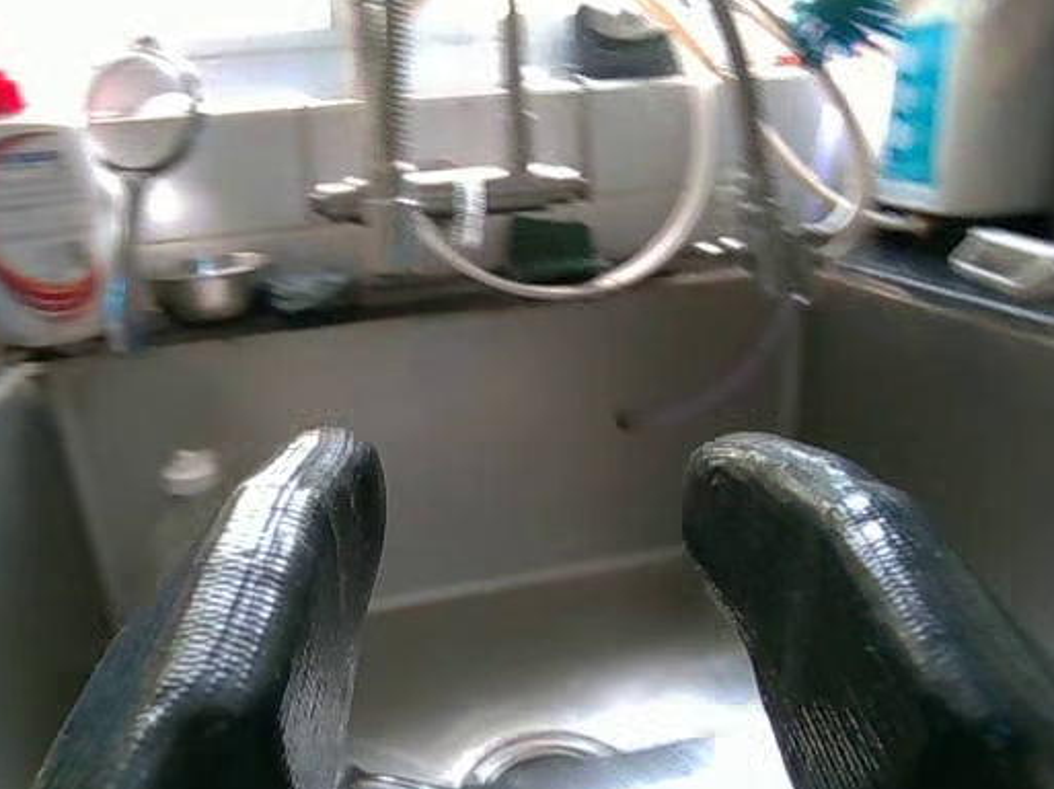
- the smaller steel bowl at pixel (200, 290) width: 6.3cm.
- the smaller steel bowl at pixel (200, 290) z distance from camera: 51.8cm.
